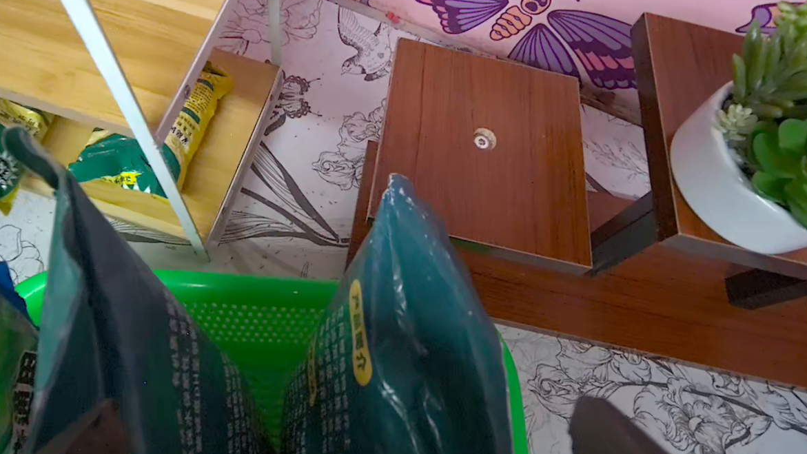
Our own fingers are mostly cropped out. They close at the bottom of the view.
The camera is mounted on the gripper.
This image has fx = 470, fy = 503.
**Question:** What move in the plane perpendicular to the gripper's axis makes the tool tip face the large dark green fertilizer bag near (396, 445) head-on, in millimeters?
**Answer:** right 12 mm, down 40 mm

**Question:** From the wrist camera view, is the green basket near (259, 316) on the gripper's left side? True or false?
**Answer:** true

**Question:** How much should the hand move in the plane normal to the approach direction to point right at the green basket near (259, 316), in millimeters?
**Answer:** left 71 mm, down 165 mm

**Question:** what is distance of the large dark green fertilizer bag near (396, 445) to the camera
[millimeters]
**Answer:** 134 mm

